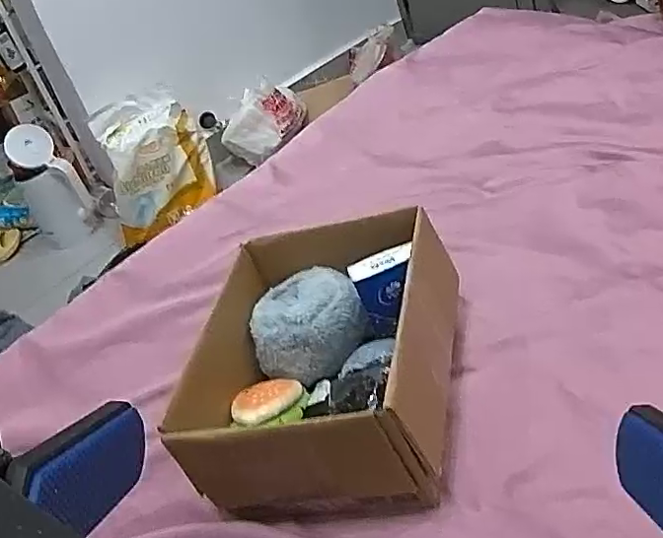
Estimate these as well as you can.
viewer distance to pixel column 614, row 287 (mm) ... 515
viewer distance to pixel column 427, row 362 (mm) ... 451
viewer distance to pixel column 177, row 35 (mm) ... 1617
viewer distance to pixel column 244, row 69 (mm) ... 1752
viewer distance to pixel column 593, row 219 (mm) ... 585
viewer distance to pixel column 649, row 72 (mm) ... 715
